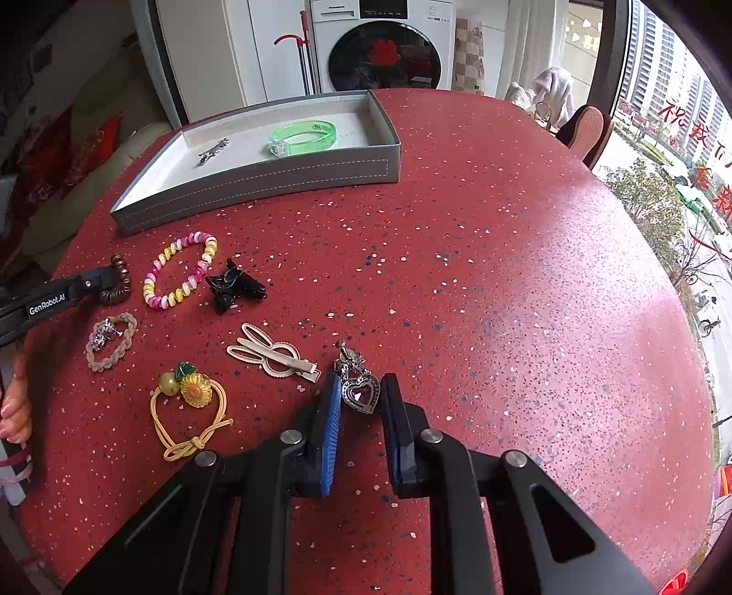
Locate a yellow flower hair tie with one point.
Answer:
(192, 403)

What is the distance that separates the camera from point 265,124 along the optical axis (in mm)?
323

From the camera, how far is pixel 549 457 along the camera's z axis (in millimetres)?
105

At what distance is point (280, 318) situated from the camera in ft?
0.514

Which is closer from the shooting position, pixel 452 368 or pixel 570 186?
pixel 452 368

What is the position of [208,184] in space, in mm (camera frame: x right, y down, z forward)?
(-125, -108, 194)

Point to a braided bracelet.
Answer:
(110, 339)

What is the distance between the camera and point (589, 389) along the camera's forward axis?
0.390 ft

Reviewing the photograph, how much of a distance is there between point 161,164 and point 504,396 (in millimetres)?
440

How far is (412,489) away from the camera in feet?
0.202

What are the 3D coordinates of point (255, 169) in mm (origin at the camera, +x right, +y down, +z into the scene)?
(-82, -113, 192)

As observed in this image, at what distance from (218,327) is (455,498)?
0.503 ft

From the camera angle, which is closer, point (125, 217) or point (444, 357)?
point (444, 357)

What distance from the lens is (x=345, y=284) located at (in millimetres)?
166

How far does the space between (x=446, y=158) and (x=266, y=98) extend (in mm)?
1270

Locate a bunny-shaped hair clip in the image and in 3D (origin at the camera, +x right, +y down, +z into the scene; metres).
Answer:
(270, 353), at (-0.046, 0.021, 0.142)

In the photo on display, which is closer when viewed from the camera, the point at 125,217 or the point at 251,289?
the point at 251,289

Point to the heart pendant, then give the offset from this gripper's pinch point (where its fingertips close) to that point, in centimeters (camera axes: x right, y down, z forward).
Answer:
(362, 392), offset (0.1, 0.1, 0.1)

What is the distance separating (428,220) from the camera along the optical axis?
0.193 meters

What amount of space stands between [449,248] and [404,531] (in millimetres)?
166

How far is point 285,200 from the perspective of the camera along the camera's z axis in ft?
0.708
